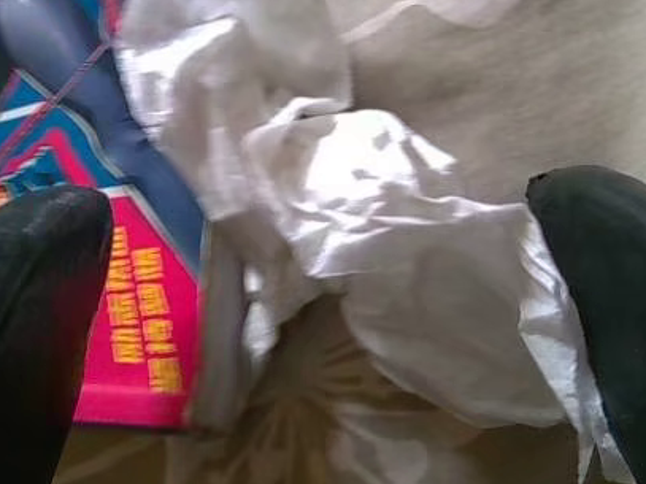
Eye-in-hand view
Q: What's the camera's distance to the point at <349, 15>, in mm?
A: about 120 millimetres
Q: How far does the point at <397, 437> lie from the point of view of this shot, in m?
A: about 0.118 metres
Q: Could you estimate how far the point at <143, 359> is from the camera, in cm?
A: about 11.1 centimetres
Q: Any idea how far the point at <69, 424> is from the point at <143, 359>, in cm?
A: about 2.8 centimetres
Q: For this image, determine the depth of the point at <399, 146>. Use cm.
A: about 9.6 centimetres
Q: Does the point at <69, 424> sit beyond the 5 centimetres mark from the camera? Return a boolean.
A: true
